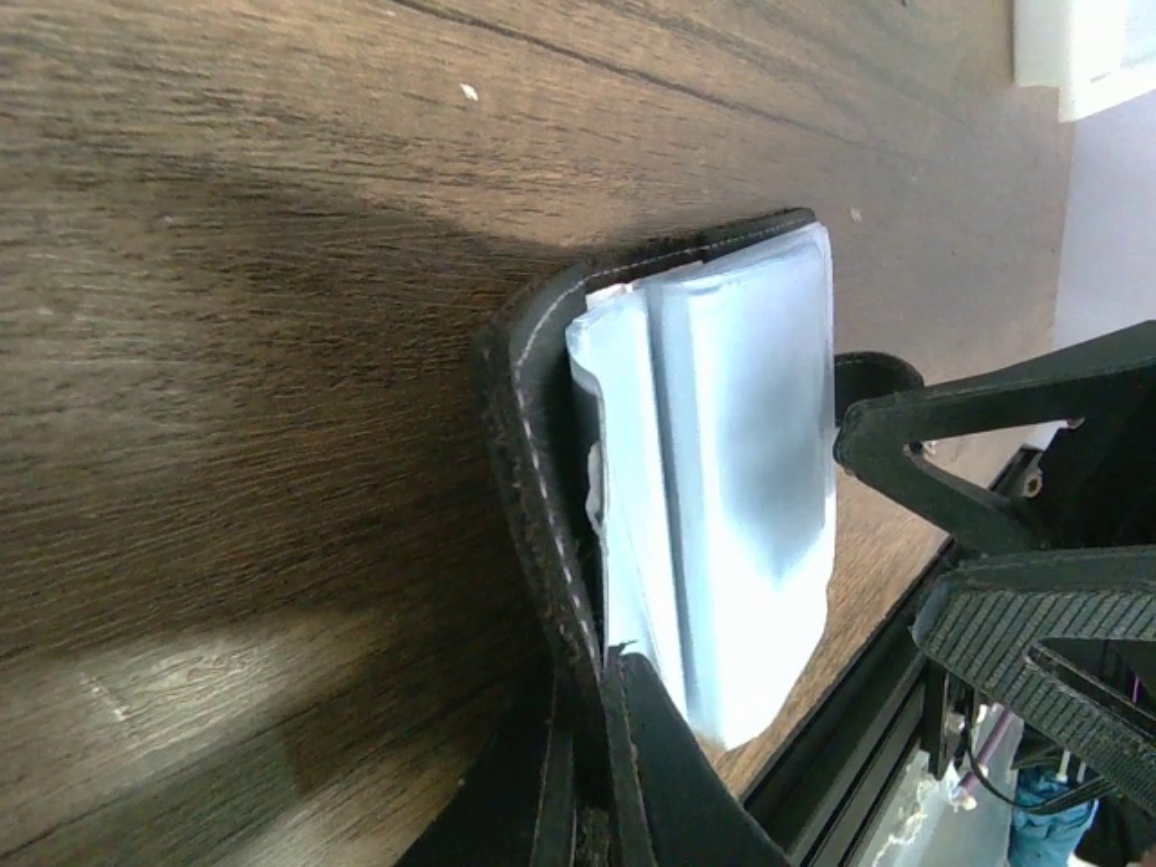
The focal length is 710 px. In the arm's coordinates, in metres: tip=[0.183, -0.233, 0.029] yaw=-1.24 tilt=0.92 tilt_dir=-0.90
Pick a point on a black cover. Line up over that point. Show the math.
Black cover: at (542, 524)
Going straight down, the gripper lands at: (474, 650)
Gap right in the image ≈ -0.003 m
Gap up in the image ≈ 0.024 m
Image right, in the arm's axes = (cos(yaw), sin(yaw)) = (cos(-1.24), sin(-1.24)) = (0.325, -0.946)
Image up, in the arm's axes = (-sin(yaw), cos(yaw)) = (0.946, 0.325)
Move = gap right × image right + gap up × image up = -0.003 × (0.325, -0.946) + 0.024 × (0.946, 0.325) = (0.022, 0.011) m
New position = tip + move = (0.183, -0.233) + (0.022, 0.011) = (0.205, -0.222) m
Length of the move = √(0.022² + 0.011²) = 0.025 m
Lined up already (within 0.02 m)? 0.025 ≥ 0.02, so no
